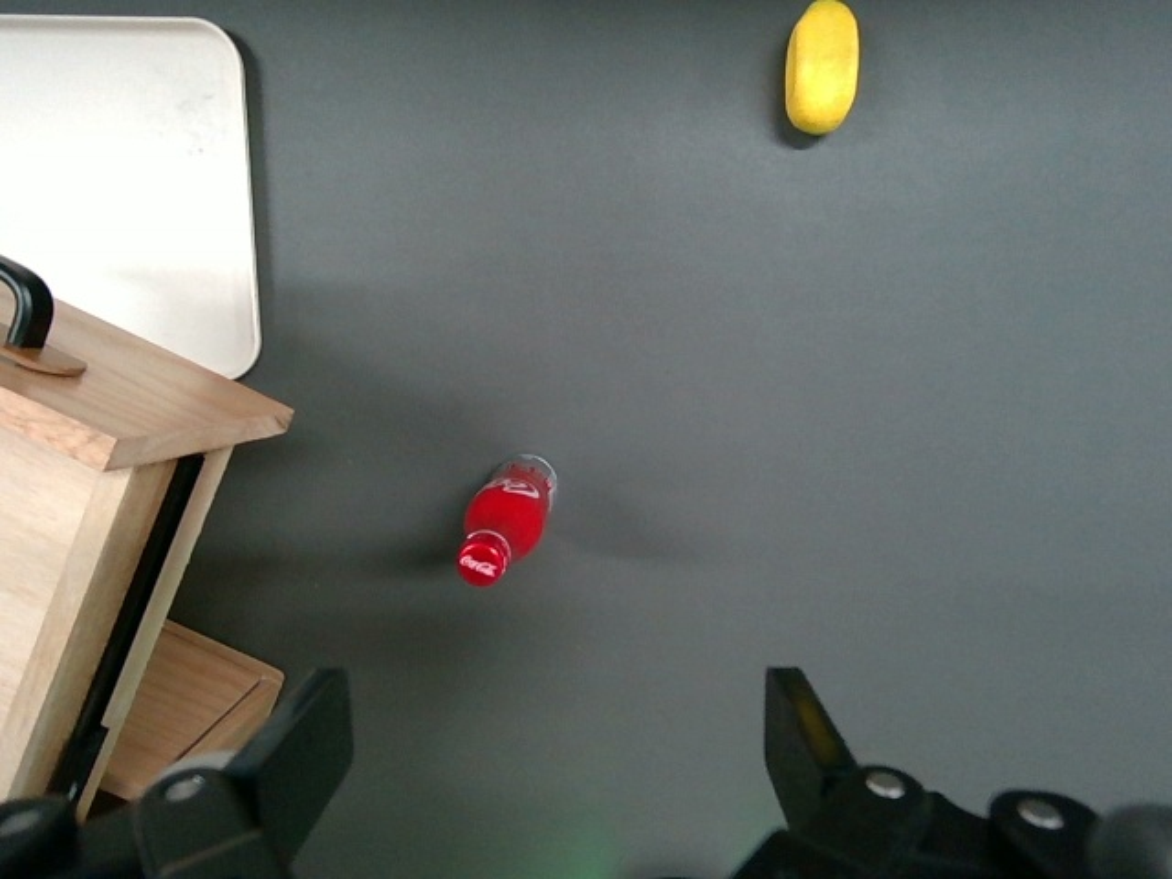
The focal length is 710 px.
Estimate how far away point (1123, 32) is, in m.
0.52
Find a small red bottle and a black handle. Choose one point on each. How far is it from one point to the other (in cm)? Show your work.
Small red bottle: at (506, 513), depth ≈ 45.6 cm
Black handle: at (33, 301), depth ≈ 29.0 cm
Gap across the image ≈ 20.5 cm
Depth gap = 45.6 − 29.0 = 16.6 cm
Straight-line distance = √(gap across the image² + depth gap²) = √(20.5² + 16.6²) = 26.4 cm
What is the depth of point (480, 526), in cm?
44.3
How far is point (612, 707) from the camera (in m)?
0.62
